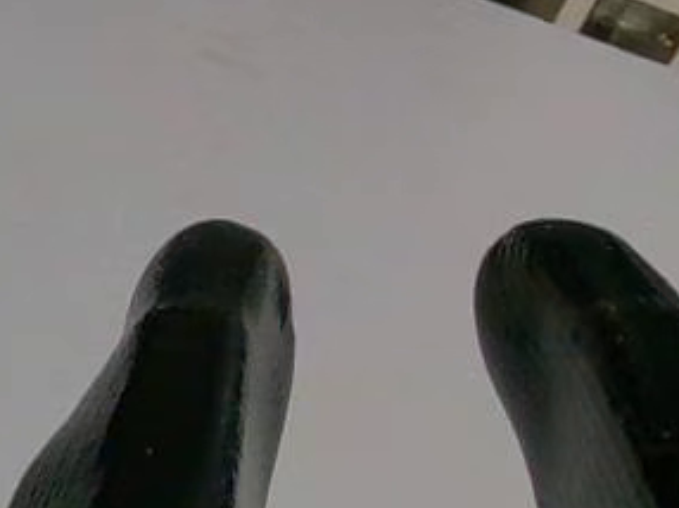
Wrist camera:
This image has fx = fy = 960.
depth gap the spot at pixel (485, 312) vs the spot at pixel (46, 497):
44 mm
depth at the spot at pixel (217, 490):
63 mm
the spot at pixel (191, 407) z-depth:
68 mm
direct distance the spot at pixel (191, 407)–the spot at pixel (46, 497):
11 mm
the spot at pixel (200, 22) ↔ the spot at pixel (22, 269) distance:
195 mm
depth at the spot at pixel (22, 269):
244 mm
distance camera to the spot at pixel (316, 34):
447 mm
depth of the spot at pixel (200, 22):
409 mm
